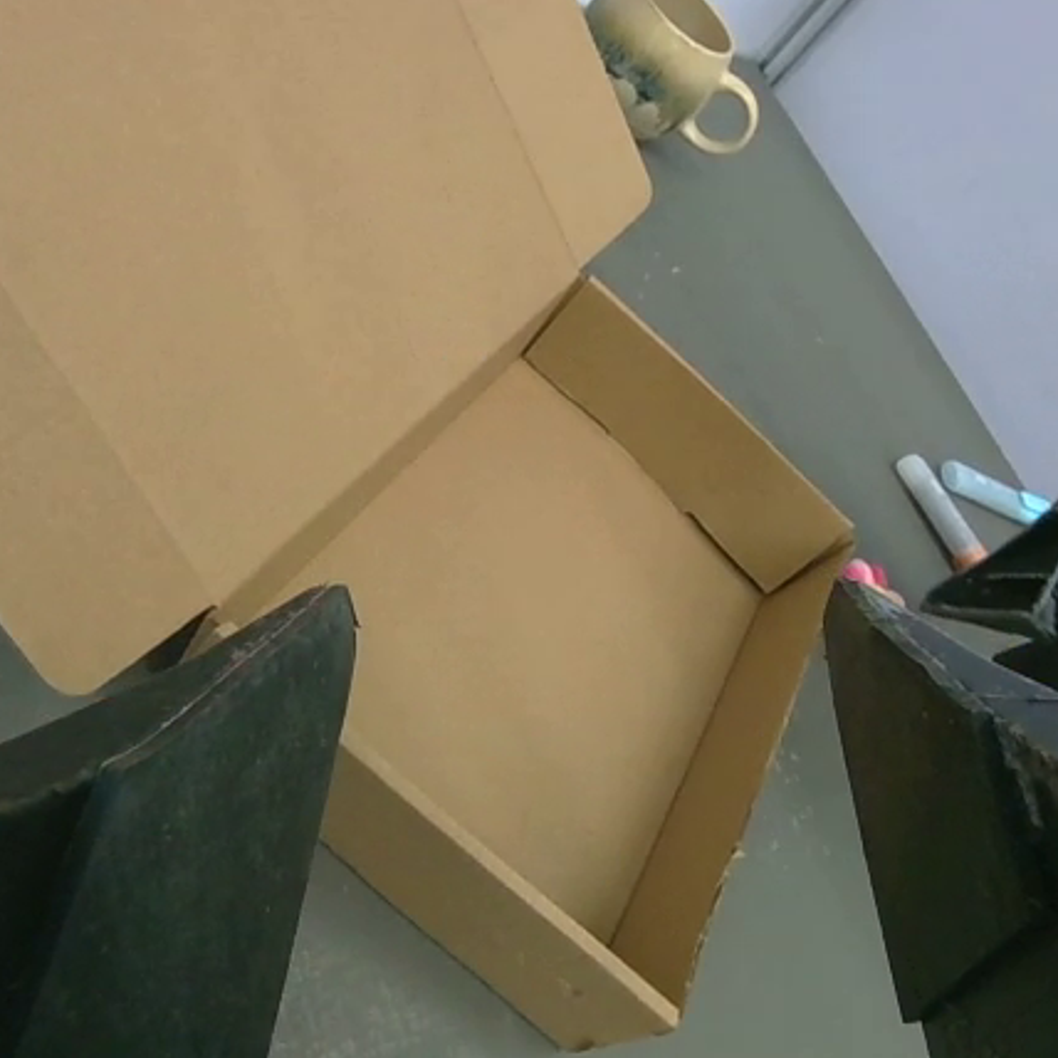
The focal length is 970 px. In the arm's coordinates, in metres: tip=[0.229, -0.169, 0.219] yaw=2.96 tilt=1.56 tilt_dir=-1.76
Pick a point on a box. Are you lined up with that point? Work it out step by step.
Box: pixel (196, 206)
Going straight down, the gripper lands at: (202, 915)
Error right in the image ≈ -0.075 m
Error up in the image ≈ 0.161 m
Image right, in the arm's axes = (cos(yaw), sin(yaw)) = (cos(2.96), sin(2.96)) = (-0.984, 0.181)
Image up, in the arm's axes = (-sin(yaw), cos(yaw)) = (-0.181, -0.984)
Move = error right * image right + error up * image up = -0.075 * (-0.984, 0.181) + 0.161 * (-0.181, -0.984) = (0.045, -0.172) m
Target = tip + move = (0.229, -0.169) + (0.045, -0.172) = (0.274, -0.341) m
Distance to move = sqrt(0.045^2 + (-0.172)^2) = 0.178 m
Lined up (within 0.02 m)? 0.178 >= 0.02, so no
